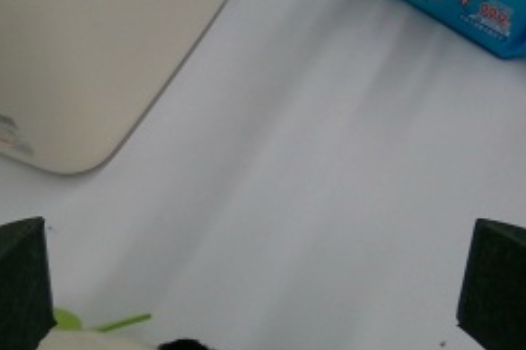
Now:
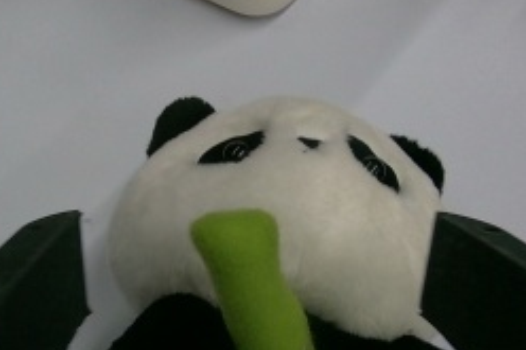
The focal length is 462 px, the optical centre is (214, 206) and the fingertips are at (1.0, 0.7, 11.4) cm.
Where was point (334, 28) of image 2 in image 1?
[162, 172]
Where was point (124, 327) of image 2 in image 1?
out of view
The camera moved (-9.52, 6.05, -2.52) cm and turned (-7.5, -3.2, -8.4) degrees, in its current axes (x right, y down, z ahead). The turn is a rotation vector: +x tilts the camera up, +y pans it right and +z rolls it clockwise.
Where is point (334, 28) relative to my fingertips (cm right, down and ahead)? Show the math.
In image 1: (162, 172)
Lens distortion: small
Corrected for the turn = (162, 172) rotated by (7.5, 3.2, 8.4) degrees = (197, 105)
Disparity in x = 197 - 334 = -137 px
Pixels from centre = 197 - 214 = -17 px
Depth = (focal length * move right - pixels from centre * move ahead) / disparity = (462 * (-9.52) - (-17) * (-2.52)) / (-137) = (-4398.24 - 42.84) / (-137) = -4441.08 / (-137) = 32.4 cm
Right of the camera = (x - centre x) * depth / focal length = (334 - 214) * 32.4 / 462 = 8.4 cm
Down from the camera = (y - centre y) * depth / focal length = (28 - 206) * 32.4 / 462 = -12.5 cm
Offset = (right, down, depth) - fingertips = (8.4, -12.5, 32.4) - (1.0, 0.7, 11.4) = (7.4, -13.2, 21.0) cm
Between the fingers? no
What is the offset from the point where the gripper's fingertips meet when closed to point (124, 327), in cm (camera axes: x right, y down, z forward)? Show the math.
In image 1: out of view, so can't triangulate
Depth by eye ~ 24.2 cm
Right of the camera = (x - centre x) * depth / focal length = (124 - 214) * 24.2 / 462 = -4.7 cm
Down from the camera = (y - centre y) * depth / focal length = (327 - 206) * 24.2 / 462 = 6.3 cm
Offset = (right, down, depth) - fingertips = (-4.7, 6.3, 24.2) - (1.0, 0.7, 11.4) = (-5.7, 5.6, 12.8) cm
Between the fingers? no
